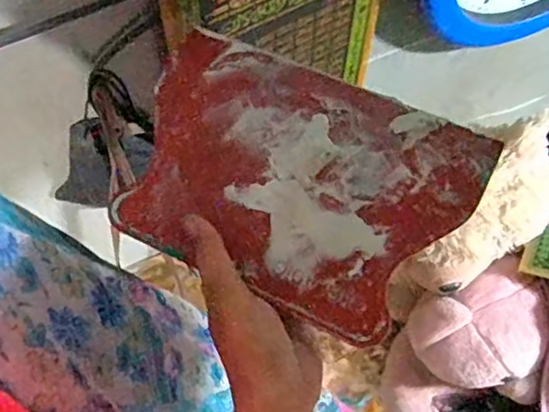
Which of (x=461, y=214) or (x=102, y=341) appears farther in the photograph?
(x=102, y=341)

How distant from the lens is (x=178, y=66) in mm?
411

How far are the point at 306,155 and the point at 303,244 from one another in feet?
0.178

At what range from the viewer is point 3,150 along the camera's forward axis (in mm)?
556

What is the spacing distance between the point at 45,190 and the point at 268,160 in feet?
0.967

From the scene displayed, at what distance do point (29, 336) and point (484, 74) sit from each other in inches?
25.46

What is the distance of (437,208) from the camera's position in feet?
1.166

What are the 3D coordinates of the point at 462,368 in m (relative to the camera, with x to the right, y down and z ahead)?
(0.221, 0.191, 0.734)

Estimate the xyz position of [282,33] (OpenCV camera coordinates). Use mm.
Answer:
(7, -138, 504)

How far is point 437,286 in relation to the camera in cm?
72.0

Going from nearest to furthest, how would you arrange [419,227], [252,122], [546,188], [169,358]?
[419,227] < [252,122] < [169,358] < [546,188]

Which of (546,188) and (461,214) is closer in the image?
(461,214)

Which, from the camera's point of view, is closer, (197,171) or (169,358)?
(197,171)

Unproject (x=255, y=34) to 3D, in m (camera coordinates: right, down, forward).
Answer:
(-0.014, -0.131, 0.484)

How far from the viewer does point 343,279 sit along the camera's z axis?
0.351 meters

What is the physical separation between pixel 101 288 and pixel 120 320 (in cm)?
2.5

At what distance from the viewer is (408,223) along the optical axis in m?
0.355

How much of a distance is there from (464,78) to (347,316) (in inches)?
21.42

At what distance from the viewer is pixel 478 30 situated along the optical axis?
1.881ft

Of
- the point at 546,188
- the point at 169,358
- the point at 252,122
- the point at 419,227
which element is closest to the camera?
the point at 419,227

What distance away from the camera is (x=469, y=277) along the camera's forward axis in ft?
2.340

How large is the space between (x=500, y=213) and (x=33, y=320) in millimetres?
507

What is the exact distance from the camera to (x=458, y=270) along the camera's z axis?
70.4 centimetres
